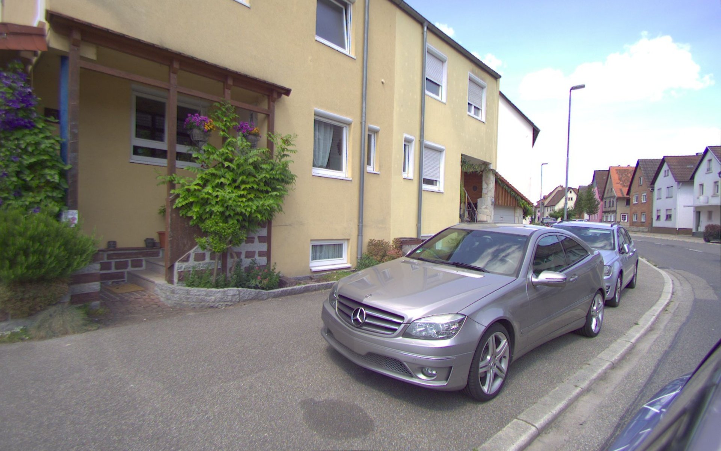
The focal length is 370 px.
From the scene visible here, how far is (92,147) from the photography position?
6125 mm

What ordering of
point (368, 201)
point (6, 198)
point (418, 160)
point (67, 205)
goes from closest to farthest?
point (6, 198) < point (67, 205) < point (368, 201) < point (418, 160)

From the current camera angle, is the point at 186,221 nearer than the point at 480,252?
No

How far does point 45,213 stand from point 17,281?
0.73 metres

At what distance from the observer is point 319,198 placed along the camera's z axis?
314 inches

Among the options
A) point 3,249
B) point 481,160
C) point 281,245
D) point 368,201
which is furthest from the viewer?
point 481,160

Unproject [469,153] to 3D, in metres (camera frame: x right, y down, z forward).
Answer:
(3.98, -2.29, 13.03)

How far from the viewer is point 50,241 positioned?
3937 millimetres

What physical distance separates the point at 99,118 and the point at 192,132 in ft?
5.70

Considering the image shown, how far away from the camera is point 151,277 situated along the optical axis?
5.82 metres

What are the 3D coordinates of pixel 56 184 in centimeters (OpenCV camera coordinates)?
(-372, -44, 464)

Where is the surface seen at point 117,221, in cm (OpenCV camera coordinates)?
(-412, 0, 644)

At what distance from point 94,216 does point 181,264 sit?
1.91 metres

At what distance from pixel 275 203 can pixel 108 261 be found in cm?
289

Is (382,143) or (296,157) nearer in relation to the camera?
(296,157)

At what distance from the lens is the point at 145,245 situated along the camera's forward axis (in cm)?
670

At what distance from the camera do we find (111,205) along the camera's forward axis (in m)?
6.37

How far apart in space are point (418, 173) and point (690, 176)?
162 feet

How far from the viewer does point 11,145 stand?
14.2 ft

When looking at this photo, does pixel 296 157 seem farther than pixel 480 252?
Yes

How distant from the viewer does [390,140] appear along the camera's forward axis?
9.70 m

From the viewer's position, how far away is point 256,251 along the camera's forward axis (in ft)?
21.7

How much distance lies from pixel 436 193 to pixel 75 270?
937 cm
